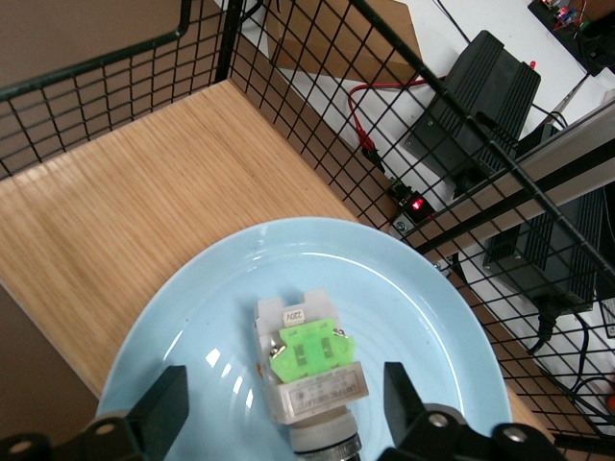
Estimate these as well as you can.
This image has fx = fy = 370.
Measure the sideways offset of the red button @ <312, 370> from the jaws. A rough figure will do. right by 1 cm
